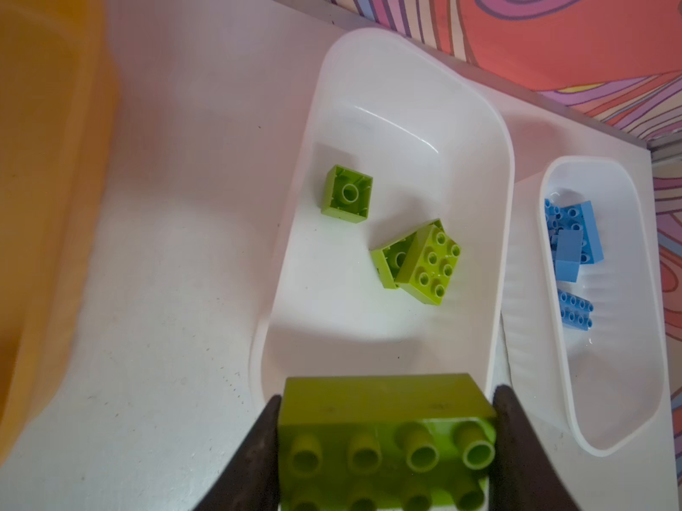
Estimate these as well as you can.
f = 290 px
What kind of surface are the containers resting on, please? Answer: A plain, pale, flat surface
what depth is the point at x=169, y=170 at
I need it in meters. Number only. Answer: 0.192
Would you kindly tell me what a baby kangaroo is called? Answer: A joey
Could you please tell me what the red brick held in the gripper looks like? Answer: The brick held in the gripper is actually green, with round studs showing on it.
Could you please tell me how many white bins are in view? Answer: Two white bins
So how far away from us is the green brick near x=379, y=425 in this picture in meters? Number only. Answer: 0.077
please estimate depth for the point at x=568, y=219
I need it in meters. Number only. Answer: 0.320
